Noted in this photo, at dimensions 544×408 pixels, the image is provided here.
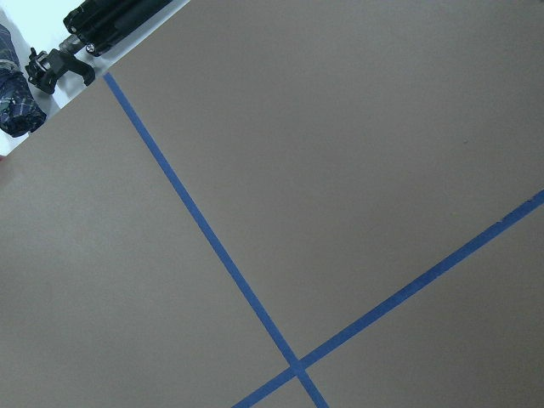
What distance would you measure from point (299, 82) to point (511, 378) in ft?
1.134

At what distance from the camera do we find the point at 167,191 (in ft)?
1.447

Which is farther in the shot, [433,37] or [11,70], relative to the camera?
[11,70]

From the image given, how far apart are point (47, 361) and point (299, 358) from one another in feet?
0.954

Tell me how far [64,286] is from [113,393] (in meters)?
0.133

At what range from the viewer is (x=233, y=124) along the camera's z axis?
1.422 feet

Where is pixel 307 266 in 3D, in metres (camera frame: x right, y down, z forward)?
(0.035, 0.061, 0.398)

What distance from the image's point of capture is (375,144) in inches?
15.64

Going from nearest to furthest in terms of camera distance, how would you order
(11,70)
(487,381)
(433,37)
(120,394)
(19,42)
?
1. (487,381)
2. (433,37)
3. (120,394)
4. (11,70)
5. (19,42)

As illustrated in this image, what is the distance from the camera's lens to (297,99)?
1.380 feet

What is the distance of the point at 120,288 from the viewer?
17.31 inches

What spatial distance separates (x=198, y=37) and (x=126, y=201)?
20.5 cm

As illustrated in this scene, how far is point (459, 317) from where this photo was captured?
36.2 centimetres

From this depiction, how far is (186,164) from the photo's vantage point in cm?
44.0

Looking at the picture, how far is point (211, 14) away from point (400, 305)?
14.89 inches

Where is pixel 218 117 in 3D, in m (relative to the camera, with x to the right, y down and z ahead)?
(-0.059, -0.098, 0.438)

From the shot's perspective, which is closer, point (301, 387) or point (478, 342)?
point (478, 342)

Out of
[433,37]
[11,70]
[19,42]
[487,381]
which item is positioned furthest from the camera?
[19,42]

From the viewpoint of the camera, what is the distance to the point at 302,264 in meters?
0.399

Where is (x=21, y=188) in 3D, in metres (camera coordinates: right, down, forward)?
(-0.308, -0.022, 0.484)

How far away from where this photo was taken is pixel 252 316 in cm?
40.4

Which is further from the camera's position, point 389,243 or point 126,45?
point 126,45

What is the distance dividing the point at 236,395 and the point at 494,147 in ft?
1.143
